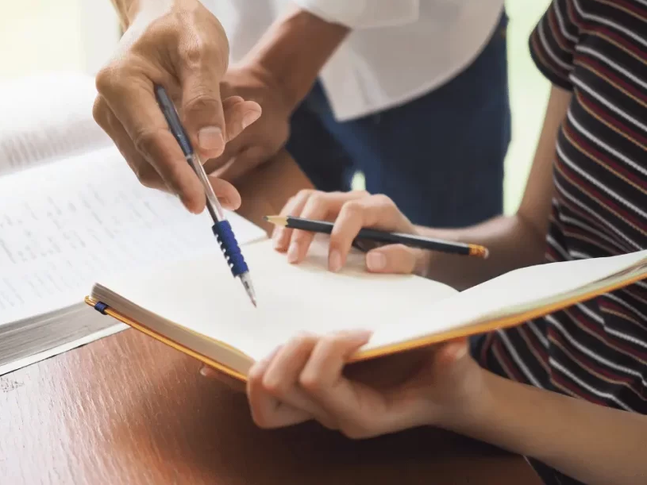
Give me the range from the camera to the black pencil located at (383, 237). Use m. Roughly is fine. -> 0.70
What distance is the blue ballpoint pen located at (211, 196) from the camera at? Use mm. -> 651
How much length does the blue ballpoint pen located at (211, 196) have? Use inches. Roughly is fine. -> 5
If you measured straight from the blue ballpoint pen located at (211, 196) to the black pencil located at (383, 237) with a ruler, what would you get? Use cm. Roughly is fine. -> 12
